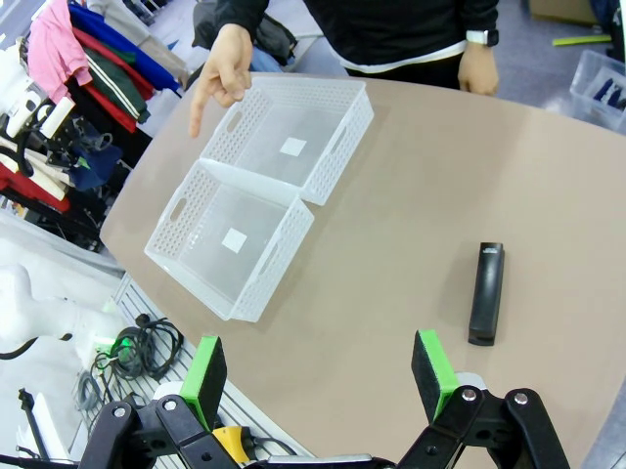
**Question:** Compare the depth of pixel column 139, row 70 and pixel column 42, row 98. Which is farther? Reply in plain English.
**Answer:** Pixel column 139, row 70 is further.

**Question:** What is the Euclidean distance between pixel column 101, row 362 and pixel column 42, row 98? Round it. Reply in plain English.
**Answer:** Best guess: 69 centimeters.

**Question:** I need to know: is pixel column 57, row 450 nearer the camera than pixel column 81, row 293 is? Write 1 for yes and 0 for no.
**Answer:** 1

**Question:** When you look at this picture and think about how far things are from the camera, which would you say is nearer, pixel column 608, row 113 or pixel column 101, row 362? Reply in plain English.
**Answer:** Looks like pixel column 101, row 362.

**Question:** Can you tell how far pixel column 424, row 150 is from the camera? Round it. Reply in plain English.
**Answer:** About 51 centimeters.

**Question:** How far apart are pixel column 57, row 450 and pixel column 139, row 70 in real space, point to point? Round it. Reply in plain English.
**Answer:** I'd say 175 centimeters.

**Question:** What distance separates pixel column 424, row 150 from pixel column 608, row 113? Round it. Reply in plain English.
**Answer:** Around 140 centimeters.

